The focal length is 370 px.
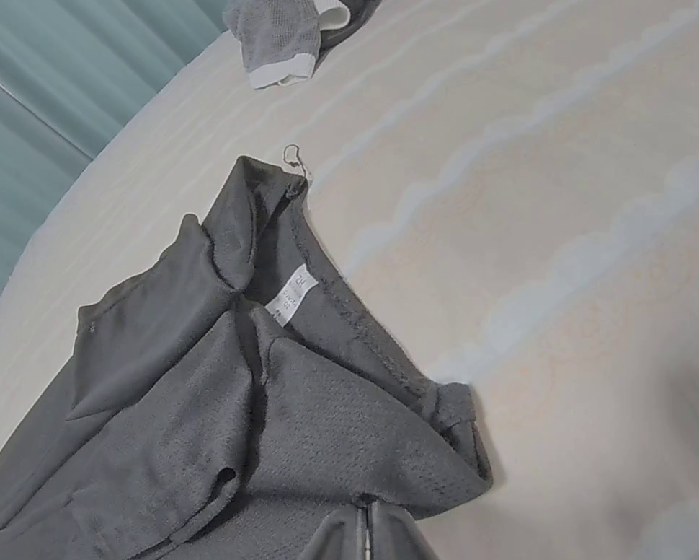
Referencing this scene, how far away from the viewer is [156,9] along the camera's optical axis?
3.896 ft

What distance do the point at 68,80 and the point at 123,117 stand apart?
0.29m

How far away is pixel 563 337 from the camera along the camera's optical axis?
0.10 m

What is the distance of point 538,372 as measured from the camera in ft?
0.32

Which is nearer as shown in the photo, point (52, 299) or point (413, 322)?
point (413, 322)

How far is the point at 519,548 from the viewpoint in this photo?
76 mm

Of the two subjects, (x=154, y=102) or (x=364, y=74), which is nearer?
(x=364, y=74)

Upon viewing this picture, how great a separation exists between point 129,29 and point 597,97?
5.564 ft

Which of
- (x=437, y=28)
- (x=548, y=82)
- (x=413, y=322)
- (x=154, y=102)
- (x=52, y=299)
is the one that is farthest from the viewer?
(x=154, y=102)

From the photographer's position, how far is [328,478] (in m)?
0.10

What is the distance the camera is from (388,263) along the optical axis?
0.15 metres

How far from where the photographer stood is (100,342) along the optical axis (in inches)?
9.56

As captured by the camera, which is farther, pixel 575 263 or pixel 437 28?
pixel 437 28

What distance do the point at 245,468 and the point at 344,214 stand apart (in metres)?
0.12

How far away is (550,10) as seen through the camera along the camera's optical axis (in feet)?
0.67

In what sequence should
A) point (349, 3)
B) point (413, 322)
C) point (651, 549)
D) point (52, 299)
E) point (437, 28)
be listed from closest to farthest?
1. point (651, 549)
2. point (413, 322)
3. point (437, 28)
4. point (349, 3)
5. point (52, 299)

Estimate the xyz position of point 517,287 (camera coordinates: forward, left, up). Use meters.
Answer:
(0.117, -0.055, -0.002)

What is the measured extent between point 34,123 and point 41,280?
1222 millimetres

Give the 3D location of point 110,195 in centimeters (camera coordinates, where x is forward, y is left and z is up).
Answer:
(56.2, 39.9, 14.7)

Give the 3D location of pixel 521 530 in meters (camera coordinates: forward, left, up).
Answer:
(0.078, -0.045, -0.064)

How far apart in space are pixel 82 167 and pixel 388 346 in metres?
1.92

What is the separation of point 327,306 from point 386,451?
0.239ft

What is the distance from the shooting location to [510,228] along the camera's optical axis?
0.431ft
